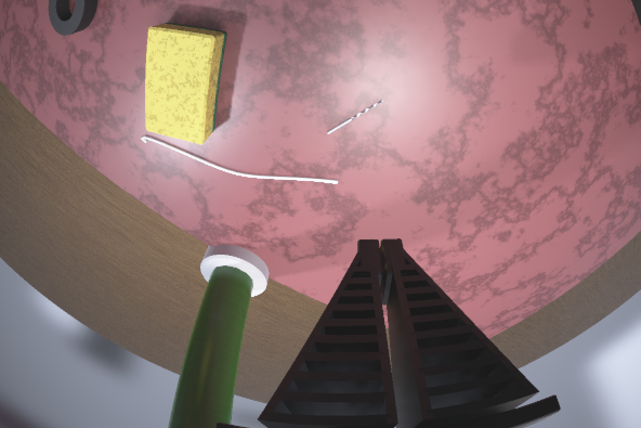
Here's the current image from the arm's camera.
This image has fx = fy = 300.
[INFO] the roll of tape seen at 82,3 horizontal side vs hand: Left.
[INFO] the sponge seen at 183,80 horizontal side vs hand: Left.
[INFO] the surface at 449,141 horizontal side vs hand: Right.
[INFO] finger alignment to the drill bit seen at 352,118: Left: 0.007 m and up: 0.005 m.
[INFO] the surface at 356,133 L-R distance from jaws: Left: 0.003 m.
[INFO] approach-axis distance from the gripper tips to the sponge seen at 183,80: 0.121 m.
